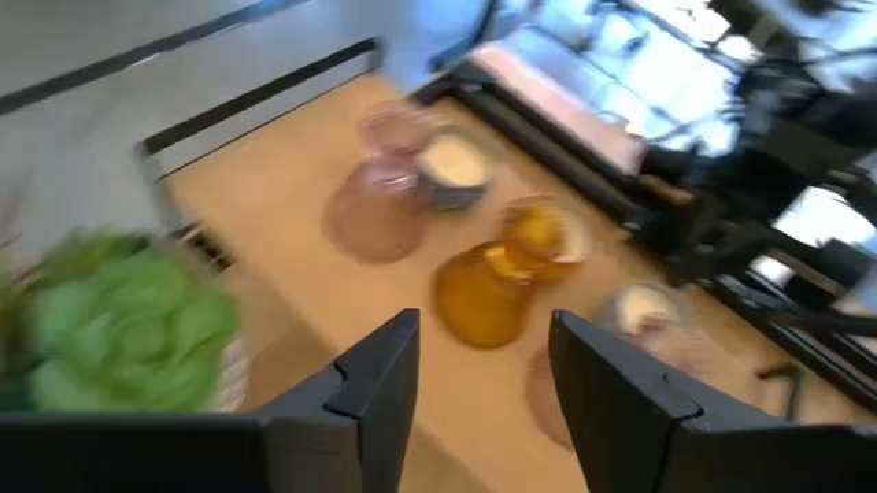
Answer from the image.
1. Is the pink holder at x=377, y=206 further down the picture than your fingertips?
No.
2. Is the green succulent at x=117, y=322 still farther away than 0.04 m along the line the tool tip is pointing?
Yes.
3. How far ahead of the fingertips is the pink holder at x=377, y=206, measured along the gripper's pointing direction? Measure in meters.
0.17 m.
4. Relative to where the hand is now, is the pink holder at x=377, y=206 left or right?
Left.
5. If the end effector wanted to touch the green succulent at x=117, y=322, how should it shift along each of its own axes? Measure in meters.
Left: 0.18 m; down: 0.06 m; forward: 0.10 m.
